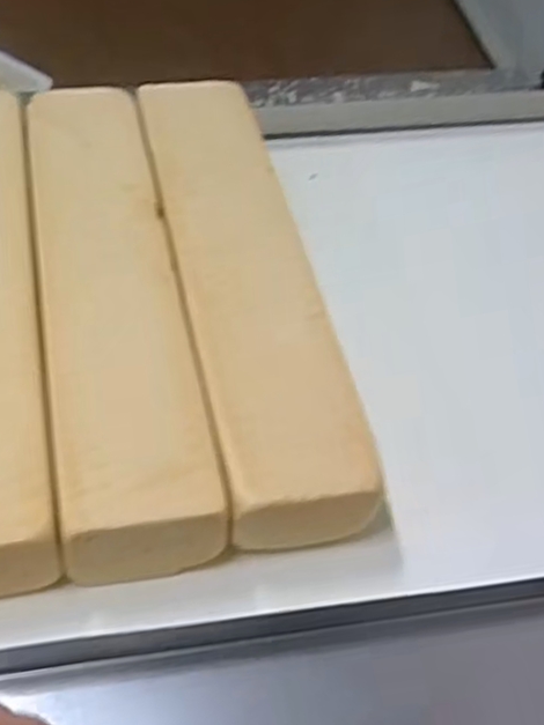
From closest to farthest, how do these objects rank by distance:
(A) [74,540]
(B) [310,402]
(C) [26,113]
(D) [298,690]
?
(A) [74,540], (B) [310,402], (D) [298,690], (C) [26,113]

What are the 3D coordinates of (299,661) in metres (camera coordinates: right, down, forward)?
(0.016, 0.175, 0.502)

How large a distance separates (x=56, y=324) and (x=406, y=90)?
42.6 centimetres

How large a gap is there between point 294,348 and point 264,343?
0.02m

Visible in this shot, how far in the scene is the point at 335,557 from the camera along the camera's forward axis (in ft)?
1.48

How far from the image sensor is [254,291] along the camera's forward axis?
1.593 feet

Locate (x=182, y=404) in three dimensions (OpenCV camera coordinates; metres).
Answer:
(-0.045, 0.021, 0.432)

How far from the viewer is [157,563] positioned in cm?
41.0

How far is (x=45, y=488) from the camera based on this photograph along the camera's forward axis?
392 mm

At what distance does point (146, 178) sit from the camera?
55.2 cm

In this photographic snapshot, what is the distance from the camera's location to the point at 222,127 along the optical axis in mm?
590

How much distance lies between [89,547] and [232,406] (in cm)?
10.0

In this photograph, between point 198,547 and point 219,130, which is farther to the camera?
point 219,130

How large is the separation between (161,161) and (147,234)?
74 mm

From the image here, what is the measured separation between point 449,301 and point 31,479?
396mm

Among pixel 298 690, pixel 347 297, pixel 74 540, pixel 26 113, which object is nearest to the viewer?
pixel 74 540

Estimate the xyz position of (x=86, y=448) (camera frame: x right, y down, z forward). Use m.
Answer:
(-0.088, 0.041, 0.405)

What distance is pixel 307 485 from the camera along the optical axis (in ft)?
1.34

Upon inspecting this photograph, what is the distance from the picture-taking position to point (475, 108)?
0.75 meters

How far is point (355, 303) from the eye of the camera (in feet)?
2.22

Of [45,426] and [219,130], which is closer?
[45,426]

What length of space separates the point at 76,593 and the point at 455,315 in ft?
1.26

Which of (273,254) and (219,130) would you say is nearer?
(273,254)
